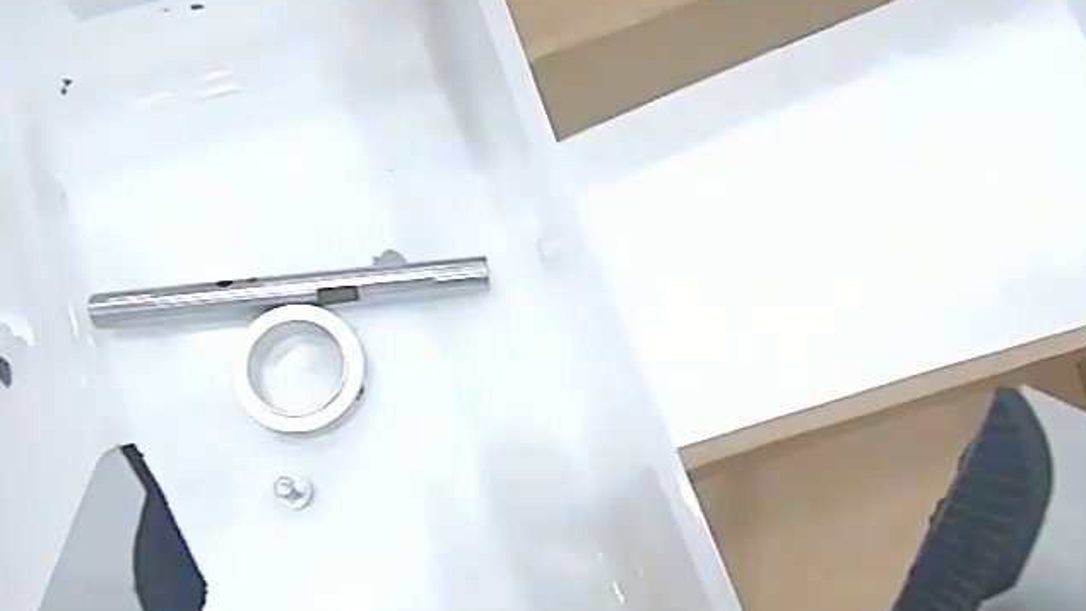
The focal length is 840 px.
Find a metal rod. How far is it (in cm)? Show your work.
Position in the image: (390, 276)
Edges: (91, 315), (487, 267)
Span in pixels = √((487 − 91)² + (315 − 267)²) = 399 px
Physical span ≈ 15.1 cm
Depth = focal length × physical span / span in pixels = 840 × 15.1 / 399 = 31.8 cm
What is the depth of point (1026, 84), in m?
0.394
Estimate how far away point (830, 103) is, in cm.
38.0
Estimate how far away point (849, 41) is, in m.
0.387
